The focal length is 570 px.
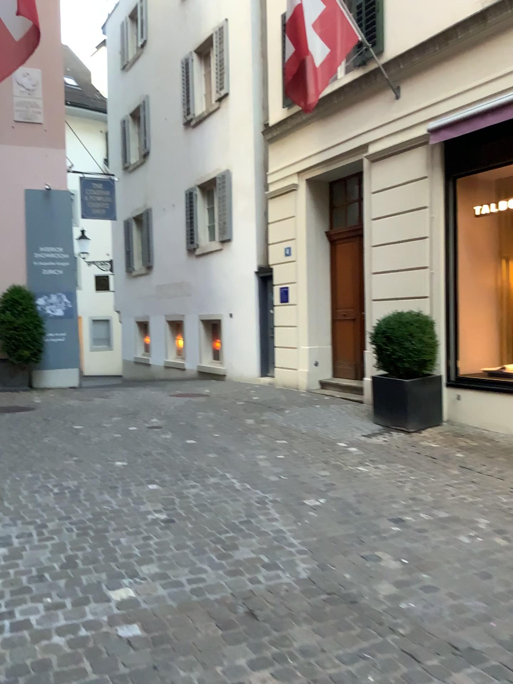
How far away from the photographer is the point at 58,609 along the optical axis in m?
2.47

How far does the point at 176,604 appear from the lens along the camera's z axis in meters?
2.58

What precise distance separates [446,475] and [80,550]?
320 centimetres

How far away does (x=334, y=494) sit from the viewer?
429 centimetres

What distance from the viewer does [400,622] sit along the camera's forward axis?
250 centimetres

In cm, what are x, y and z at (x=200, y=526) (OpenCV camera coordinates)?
(-34, 119, 352)

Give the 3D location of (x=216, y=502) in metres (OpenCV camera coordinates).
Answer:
(-0.27, 1.17, 3.98)

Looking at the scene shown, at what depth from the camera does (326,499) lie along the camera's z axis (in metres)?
4.16

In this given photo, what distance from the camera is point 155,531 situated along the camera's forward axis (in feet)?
11.1

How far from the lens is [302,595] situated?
2703 millimetres

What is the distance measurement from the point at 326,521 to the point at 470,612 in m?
1.22

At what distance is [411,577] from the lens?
9.69 ft

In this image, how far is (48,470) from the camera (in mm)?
4613

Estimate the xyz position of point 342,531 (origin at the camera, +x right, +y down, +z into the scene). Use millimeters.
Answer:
(539, 1228, 3547)
